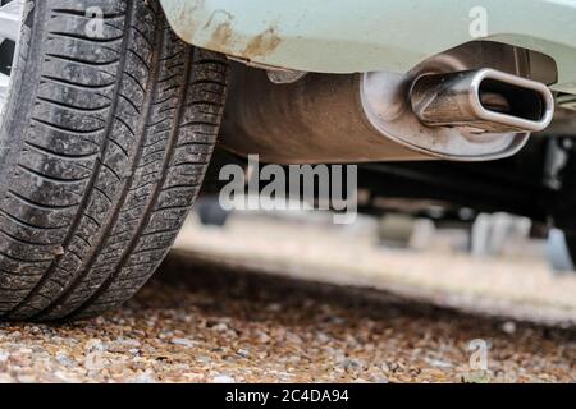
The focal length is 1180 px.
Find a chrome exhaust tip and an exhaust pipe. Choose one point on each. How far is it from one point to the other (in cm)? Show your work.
Chrome exhaust tip: pixel (483, 101), depth ≈ 126.0 cm
Exhaust pipe: pixel (392, 111), depth ≈ 120.8 cm
Offset in the image plane ≈ 10.3 cm
Depth offset = 126.0 - 120.8 = 5.2 cm
Distance = √(offset in the image plane² + depth offset²) = √(10.3² + 5.2²) = 11.5 cm
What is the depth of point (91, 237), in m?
1.19
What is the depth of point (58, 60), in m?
1.13
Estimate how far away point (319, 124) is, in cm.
126.9
